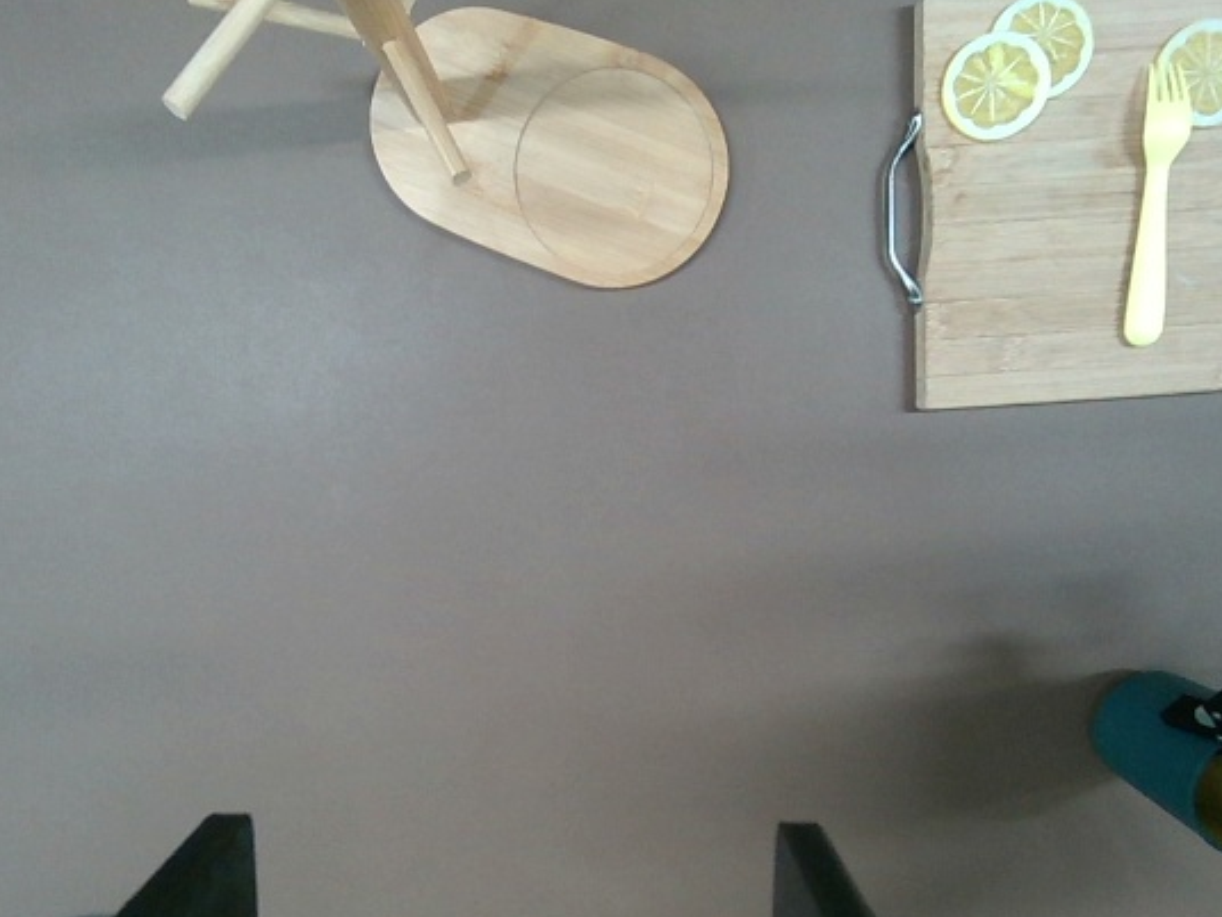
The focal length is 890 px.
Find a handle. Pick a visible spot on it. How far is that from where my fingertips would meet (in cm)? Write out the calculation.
Where the fingertips would meet: pixel (517, 871), depth: about 16.4 cm
Handle: pixel (1150, 252), depth: about 52.1 cm
Ahead = object depth - fingertip depth = 52.1 - 16.4 = 35.7 cm
Right of the fingertips: about 35.4 cm
Down from the fingertips: about -23.2 cm
Distance = sqrt(ahead^2 + right^2 + down^2) = sqrt(35.7^2 + 35.4^2 + (-23.2)^2) = 55.4 cm
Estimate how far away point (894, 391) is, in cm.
55.9
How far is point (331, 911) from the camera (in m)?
0.622
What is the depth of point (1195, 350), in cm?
53.8
